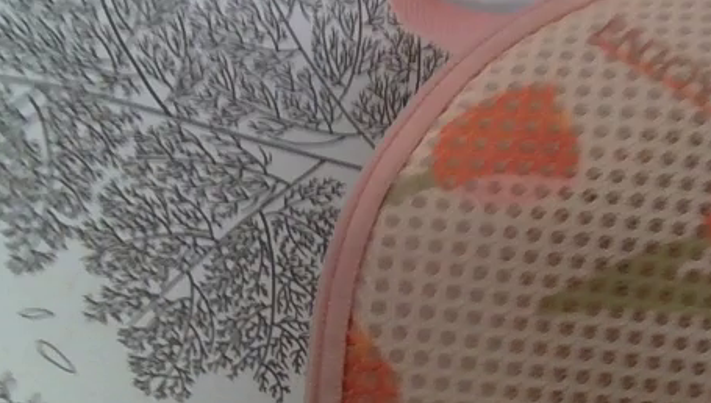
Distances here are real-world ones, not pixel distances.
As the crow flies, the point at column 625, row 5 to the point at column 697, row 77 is 1.8 cm.
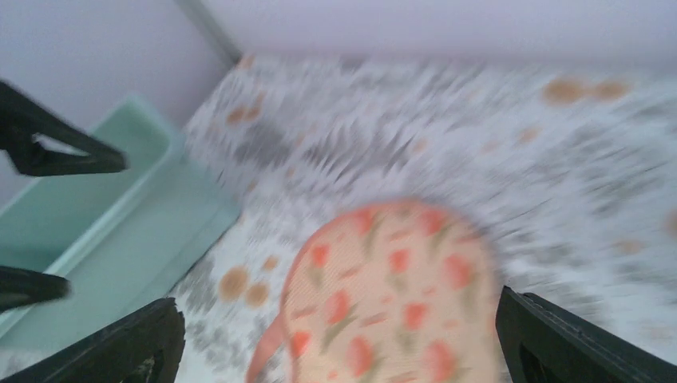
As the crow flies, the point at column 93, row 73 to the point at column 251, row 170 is 34.4 cm.
